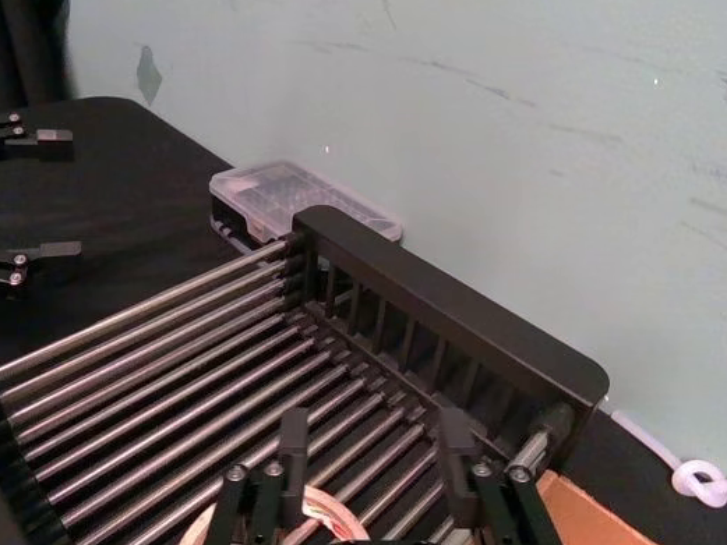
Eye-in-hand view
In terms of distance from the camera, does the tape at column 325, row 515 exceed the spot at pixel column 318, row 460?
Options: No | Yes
No
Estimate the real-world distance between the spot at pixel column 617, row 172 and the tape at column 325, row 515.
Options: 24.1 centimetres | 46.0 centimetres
24.1 centimetres
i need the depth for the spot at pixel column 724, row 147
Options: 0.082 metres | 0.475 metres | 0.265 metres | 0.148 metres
0.265 metres
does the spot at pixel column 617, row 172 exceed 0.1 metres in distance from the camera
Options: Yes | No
Yes
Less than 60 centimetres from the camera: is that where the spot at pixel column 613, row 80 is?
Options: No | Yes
Yes
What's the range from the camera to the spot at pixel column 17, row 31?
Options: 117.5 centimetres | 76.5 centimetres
76.5 centimetres
